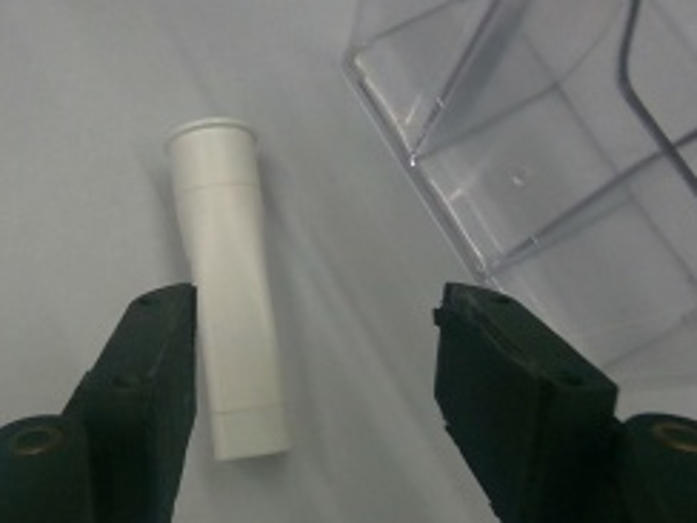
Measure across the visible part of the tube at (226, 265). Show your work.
Actual span: about 8.8 cm
Endpoints: (207, 121), (253, 455)
Span in pixels = sqrt((253 - 207)^2 + (455 - 121)^2) = 337 px
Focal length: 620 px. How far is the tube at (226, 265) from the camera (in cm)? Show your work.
Distance from the camera = focal length * actual span / span in pixels = 620 * 8.8 / 337 = 16.2 cm
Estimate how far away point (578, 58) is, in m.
0.198
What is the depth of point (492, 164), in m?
0.190
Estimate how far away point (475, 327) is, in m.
0.086
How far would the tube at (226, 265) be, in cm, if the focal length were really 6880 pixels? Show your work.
Distance from the camera = focal length * actual span / span in pixels = 6880 * 8.8 / 337 = 179.7 cm
